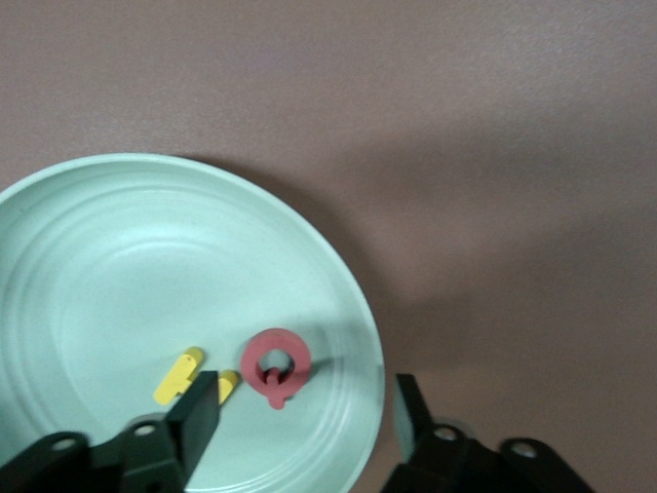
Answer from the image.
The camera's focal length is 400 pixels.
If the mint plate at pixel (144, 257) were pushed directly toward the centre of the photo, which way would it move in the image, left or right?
Right
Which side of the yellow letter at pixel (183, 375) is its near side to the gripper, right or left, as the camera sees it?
Right
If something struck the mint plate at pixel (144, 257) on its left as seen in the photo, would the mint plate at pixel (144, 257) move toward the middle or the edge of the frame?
The middle
